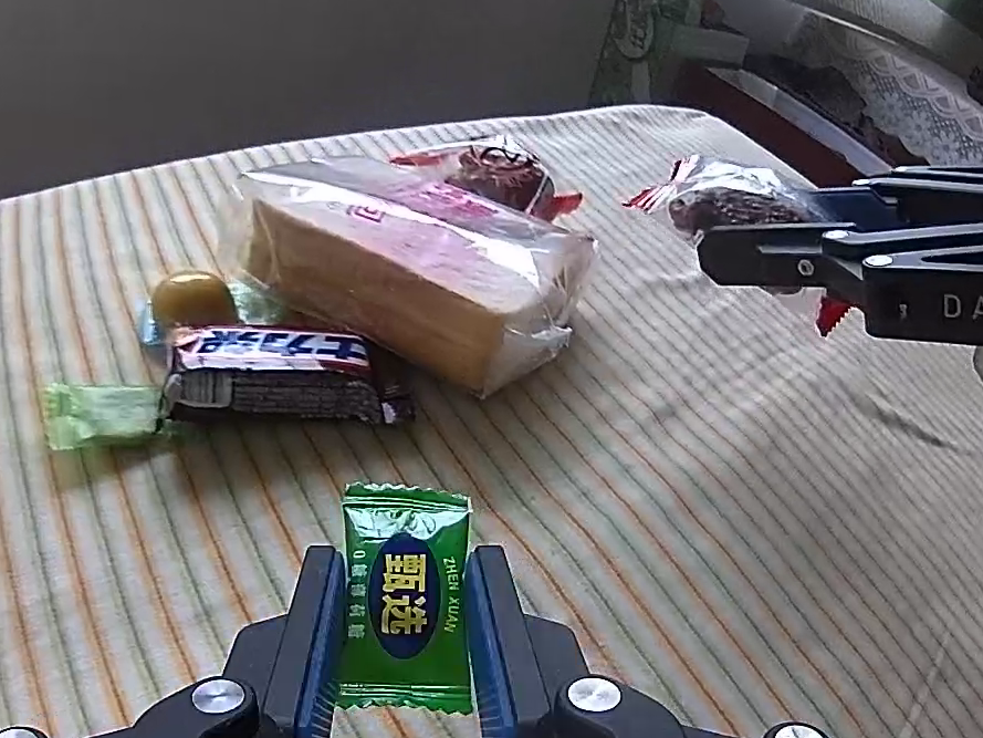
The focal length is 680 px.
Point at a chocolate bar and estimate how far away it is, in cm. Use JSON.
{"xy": [225, 372], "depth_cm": 18.4}
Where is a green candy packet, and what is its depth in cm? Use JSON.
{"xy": [403, 537], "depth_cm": 12.1}
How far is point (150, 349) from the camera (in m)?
0.216
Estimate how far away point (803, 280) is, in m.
0.167
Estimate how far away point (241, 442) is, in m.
0.197
